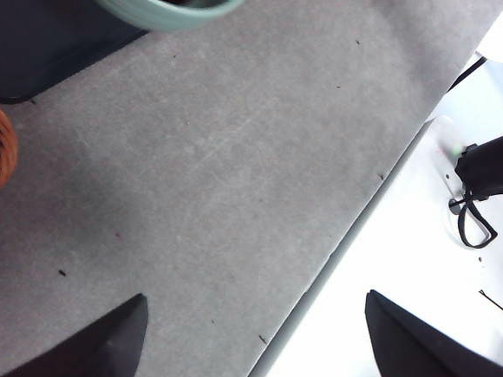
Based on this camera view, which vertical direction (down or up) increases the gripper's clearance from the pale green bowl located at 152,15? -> down
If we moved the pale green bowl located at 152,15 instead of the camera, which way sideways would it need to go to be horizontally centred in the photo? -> right
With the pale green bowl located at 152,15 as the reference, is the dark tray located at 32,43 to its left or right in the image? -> left
